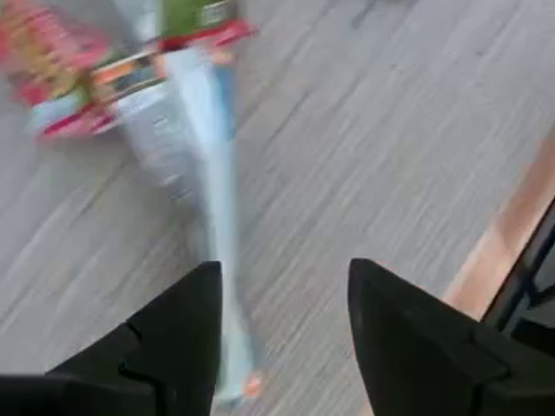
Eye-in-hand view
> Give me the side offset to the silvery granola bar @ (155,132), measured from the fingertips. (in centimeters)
4.2cm left.
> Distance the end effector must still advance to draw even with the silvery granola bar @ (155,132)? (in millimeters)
78mm.
